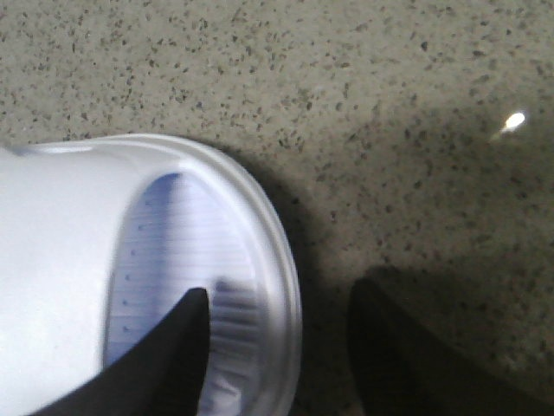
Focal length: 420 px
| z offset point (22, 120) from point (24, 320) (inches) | 3.2 |
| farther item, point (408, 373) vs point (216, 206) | point (216, 206) |
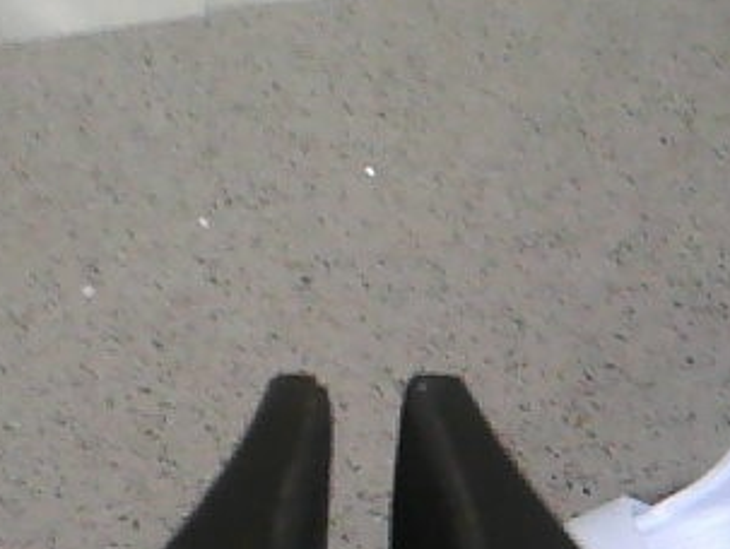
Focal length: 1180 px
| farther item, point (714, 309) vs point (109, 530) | point (714, 309) |
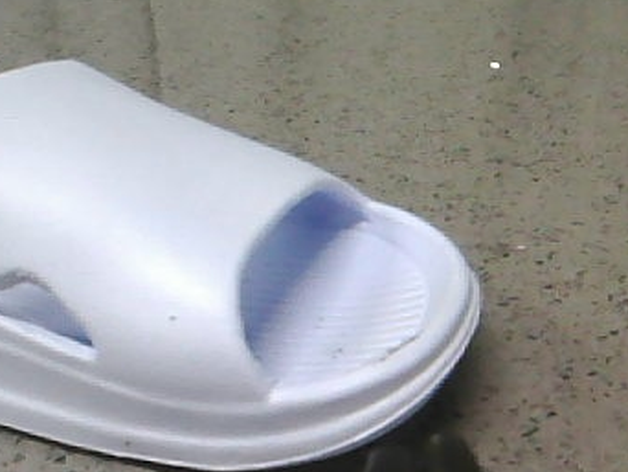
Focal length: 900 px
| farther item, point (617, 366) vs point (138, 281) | point (617, 366) |
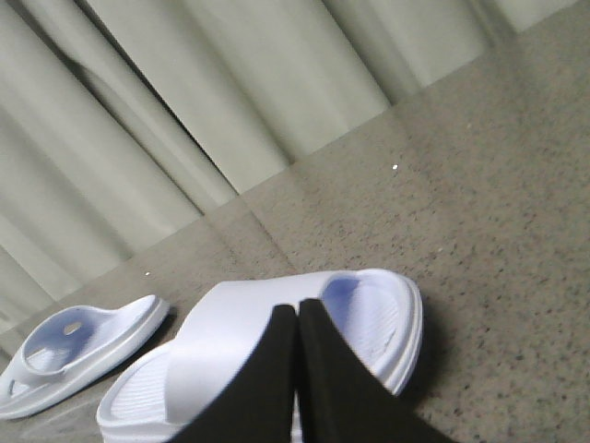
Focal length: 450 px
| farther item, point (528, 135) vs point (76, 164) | point (76, 164) |
